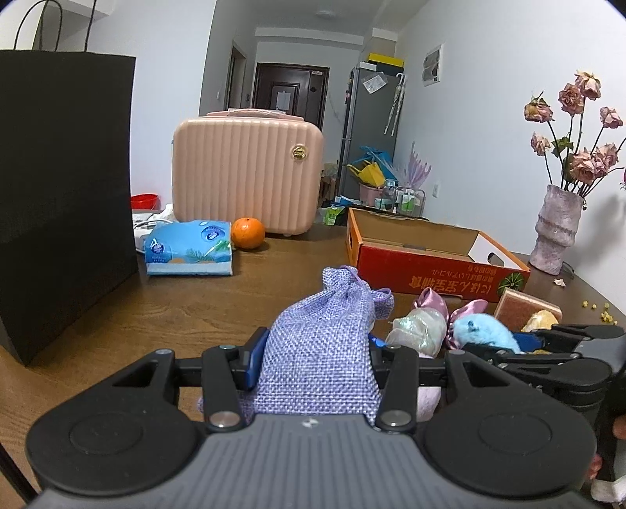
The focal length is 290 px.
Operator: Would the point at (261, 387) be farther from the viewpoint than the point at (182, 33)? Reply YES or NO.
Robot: NO
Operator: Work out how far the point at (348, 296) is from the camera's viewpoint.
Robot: About 0.15 meters from the camera.
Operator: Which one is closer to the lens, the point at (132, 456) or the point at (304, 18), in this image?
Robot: Looks like the point at (132, 456).
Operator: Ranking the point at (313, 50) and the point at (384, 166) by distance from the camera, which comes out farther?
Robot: The point at (313, 50) is deeper.
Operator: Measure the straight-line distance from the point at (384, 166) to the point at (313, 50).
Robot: It comes to 2.93 meters.
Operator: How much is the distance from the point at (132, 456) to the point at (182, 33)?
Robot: Somewhere around 3.18 meters.
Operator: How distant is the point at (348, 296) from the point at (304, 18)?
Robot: Around 4.55 meters.
